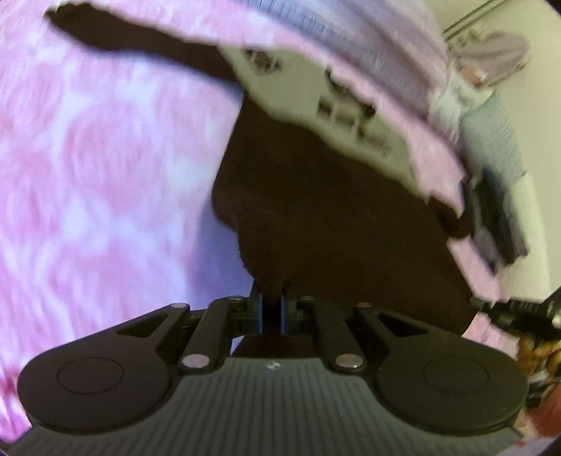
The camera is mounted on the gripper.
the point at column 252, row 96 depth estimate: 12.7 inches
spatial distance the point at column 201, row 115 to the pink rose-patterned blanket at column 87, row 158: 5.6 inches
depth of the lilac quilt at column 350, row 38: 19.9 inches
